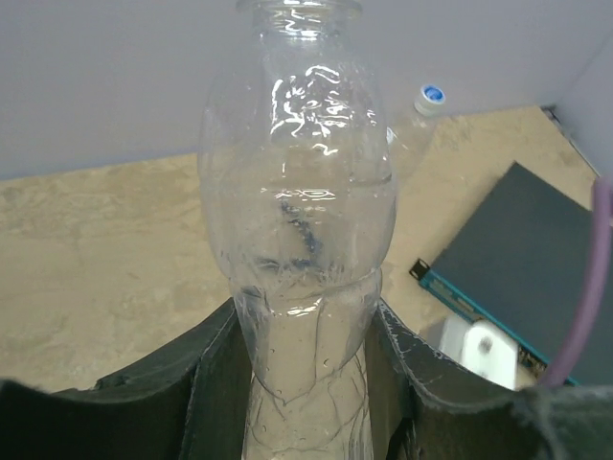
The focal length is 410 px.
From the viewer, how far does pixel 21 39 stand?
17.89 inches

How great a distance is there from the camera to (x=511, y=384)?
0.188m

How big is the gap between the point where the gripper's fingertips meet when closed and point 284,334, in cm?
5.1

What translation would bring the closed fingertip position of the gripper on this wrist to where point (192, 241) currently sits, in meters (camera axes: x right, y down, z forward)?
(-0.156, -0.009, 0.419)

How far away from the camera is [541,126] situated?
0.811 metres

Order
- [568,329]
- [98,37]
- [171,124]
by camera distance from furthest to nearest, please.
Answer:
[171,124]
[568,329]
[98,37]

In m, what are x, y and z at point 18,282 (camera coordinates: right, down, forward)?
(-0.341, 0.062, 0.509)

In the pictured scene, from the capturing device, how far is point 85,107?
0.541 metres

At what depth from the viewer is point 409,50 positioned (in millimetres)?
626

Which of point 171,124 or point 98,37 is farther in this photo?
point 171,124

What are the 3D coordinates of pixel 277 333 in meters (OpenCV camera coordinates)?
(-0.007, 0.024, 0.098)

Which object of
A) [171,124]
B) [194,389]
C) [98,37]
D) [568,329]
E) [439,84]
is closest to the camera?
[194,389]

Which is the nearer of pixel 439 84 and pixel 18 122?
pixel 18 122

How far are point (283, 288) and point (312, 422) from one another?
0.042m

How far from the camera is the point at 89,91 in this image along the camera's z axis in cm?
52.5

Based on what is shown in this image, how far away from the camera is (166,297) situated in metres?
0.521

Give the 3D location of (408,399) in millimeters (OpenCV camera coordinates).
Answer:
(16, 26, 63)

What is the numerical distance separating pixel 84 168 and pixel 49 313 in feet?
0.728

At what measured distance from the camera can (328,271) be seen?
0.094 m

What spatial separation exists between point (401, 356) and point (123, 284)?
503mm

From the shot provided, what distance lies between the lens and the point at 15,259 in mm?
524

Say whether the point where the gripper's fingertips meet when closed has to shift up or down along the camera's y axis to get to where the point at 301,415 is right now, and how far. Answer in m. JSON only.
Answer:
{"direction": "down", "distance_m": 0.024}

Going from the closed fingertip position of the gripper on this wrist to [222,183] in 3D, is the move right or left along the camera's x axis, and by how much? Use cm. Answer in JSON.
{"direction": "left", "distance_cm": 2.1}

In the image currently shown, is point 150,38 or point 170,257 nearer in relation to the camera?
point 150,38

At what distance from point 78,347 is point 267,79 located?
19.10 inches

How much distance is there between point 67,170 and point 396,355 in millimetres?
639

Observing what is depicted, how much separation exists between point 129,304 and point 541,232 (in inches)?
22.84
